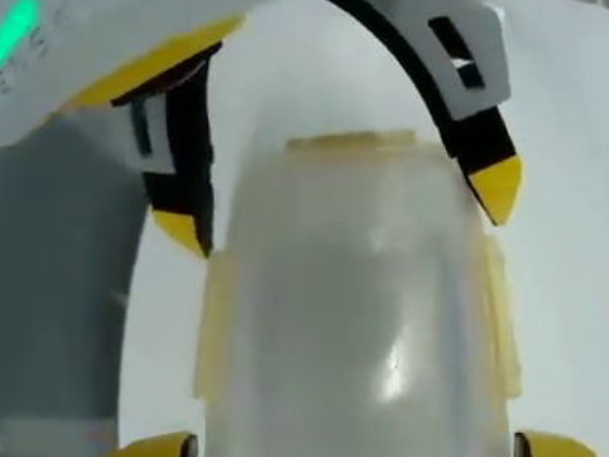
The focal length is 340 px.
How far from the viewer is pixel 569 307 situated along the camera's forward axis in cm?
15.8

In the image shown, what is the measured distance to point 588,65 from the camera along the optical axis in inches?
10.95

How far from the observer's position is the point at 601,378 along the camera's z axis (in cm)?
12.9

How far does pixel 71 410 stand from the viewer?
0.613 ft

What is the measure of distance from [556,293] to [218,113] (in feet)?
1.063

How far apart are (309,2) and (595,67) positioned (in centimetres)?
41.2

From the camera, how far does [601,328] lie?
0.474 ft

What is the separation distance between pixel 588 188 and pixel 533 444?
219mm

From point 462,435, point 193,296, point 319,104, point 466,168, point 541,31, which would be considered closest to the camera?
point 466,168

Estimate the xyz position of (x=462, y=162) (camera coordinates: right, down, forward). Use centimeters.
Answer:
(5.5, -2.5, 11.0)

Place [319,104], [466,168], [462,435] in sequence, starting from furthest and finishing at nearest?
[319,104]
[462,435]
[466,168]

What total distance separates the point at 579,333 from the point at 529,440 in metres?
0.119

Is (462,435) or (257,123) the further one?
(257,123)

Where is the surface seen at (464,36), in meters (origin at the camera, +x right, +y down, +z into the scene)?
(0.041, -0.055, 0.076)

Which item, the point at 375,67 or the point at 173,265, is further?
the point at 375,67

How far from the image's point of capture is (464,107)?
0.305 ft

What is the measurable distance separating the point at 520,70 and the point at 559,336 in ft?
0.915

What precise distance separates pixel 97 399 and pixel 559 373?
32.2 cm

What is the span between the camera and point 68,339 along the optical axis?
212 millimetres

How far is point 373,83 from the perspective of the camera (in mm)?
298

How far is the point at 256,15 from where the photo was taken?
18.15 inches

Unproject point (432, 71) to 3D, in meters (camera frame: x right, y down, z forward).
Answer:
(0.034, -0.046, 0.086)

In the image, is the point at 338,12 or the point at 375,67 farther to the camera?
the point at 338,12
